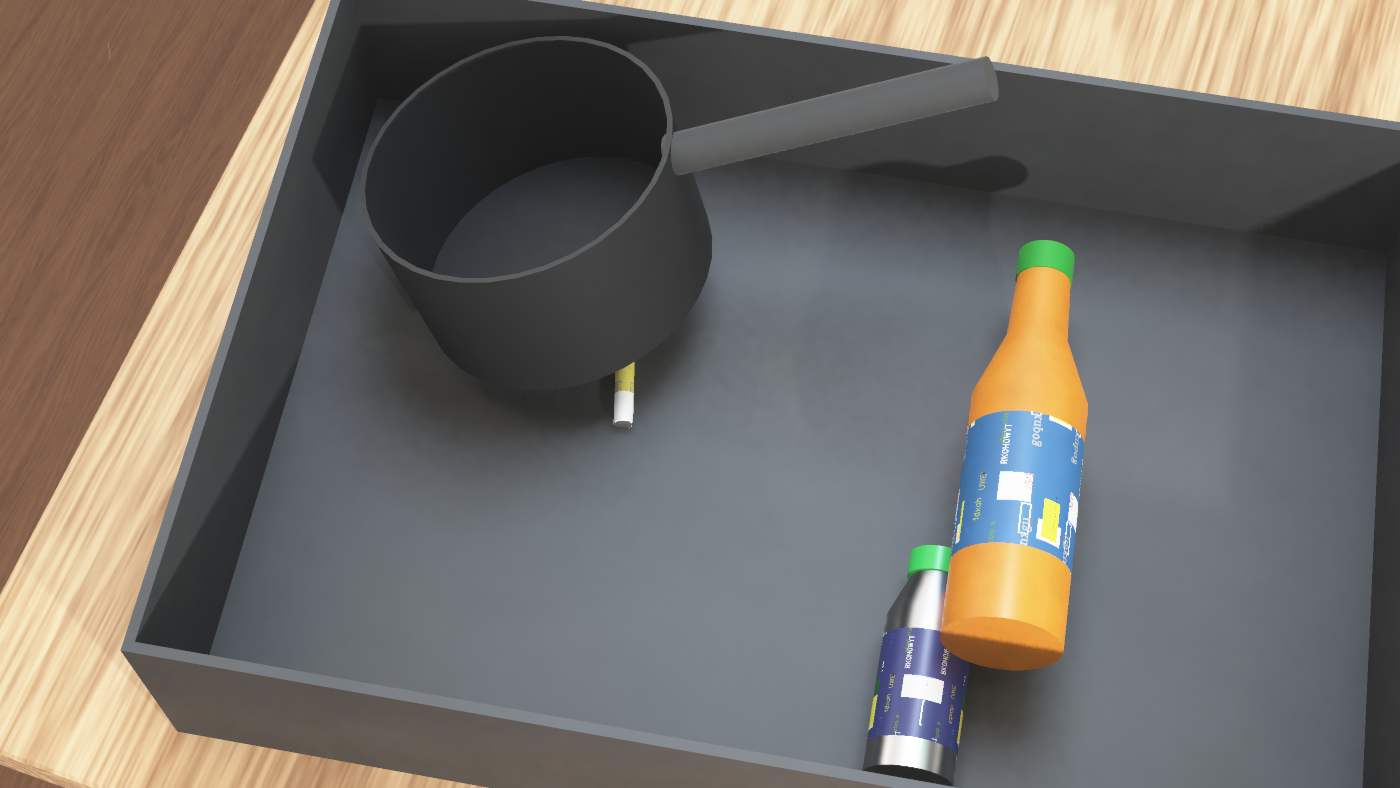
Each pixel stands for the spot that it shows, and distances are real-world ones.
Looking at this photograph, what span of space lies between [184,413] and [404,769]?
0.243 metres

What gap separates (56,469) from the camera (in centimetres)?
208.6

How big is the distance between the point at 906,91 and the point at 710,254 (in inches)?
6.71

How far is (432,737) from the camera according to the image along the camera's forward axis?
1019mm

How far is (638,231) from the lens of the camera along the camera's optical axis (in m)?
1.076

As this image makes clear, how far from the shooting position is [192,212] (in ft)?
7.277

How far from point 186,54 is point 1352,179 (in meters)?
1.483

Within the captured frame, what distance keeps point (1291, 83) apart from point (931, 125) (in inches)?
9.51

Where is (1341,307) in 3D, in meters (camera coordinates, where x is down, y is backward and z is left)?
(-0.048, -1.201, -0.359)

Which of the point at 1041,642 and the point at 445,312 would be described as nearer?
the point at 1041,642

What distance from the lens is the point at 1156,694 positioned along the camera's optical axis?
1.099 meters

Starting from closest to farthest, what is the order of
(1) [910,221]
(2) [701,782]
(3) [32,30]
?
(2) [701,782] < (1) [910,221] < (3) [32,30]

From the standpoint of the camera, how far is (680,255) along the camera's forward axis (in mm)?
1117

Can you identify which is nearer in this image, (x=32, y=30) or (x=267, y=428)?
(x=267, y=428)

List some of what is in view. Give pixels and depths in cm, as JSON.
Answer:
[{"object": "battery", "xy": [624, 397], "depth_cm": 116.4}]

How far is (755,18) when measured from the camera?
1295 mm

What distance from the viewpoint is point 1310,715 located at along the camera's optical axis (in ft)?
3.588

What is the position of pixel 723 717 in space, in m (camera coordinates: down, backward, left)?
(0.165, -1.093, -0.012)
